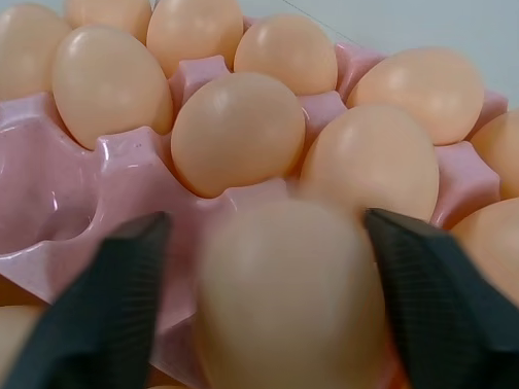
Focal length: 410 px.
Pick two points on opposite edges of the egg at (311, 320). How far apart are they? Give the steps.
Physical size ≈ 3.8 cm
Edge pixels: (196, 320), (384, 320)
Apparent size = 384 - 196 = 188 px
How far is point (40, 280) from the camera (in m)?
0.10
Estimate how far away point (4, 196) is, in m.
0.12
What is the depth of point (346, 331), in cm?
7.5
